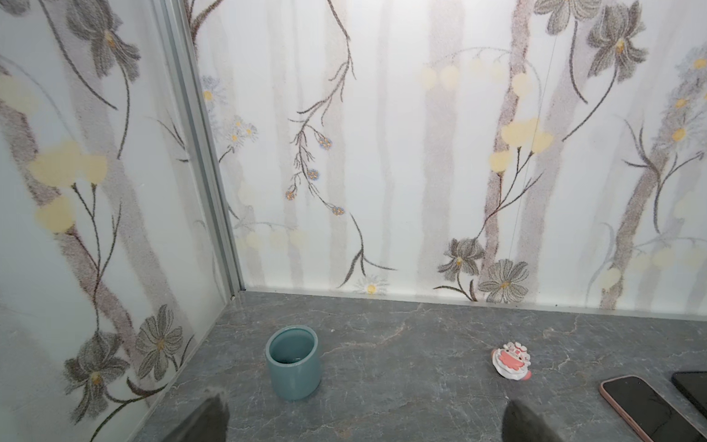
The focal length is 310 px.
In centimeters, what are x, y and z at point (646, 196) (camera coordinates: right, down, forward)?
(53.7, -4.2, 54.6)

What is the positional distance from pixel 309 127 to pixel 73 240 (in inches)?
14.58

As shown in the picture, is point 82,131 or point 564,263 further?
point 564,263

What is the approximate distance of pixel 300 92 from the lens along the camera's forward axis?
21.76 inches

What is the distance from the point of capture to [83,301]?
395 millimetres

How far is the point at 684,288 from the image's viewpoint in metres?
0.59

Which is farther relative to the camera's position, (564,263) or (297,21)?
(564,263)

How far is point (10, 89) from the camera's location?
1.060 feet

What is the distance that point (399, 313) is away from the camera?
0.60 metres

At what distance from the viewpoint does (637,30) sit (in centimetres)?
46.1

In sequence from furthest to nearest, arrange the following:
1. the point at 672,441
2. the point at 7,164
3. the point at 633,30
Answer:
1. the point at 633,30
2. the point at 672,441
3. the point at 7,164

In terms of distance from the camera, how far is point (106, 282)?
0.42 metres

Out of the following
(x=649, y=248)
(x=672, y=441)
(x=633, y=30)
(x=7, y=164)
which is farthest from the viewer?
(x=649, y=248)

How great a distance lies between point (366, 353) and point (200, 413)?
475mm

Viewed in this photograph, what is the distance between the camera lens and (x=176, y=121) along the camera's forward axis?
54.3 cm

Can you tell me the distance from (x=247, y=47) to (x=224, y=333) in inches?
18.62

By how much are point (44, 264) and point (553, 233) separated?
777 mm

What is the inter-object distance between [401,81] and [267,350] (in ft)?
1.49

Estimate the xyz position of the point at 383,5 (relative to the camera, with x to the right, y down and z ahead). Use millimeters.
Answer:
(47, -311, 490)

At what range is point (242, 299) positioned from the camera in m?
0.66

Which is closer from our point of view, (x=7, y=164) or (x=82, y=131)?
(x=7, y=164)

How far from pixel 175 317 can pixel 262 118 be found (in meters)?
0.37

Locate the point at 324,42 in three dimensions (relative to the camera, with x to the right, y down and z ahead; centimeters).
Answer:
(-4.6, -27.2, 51.8)
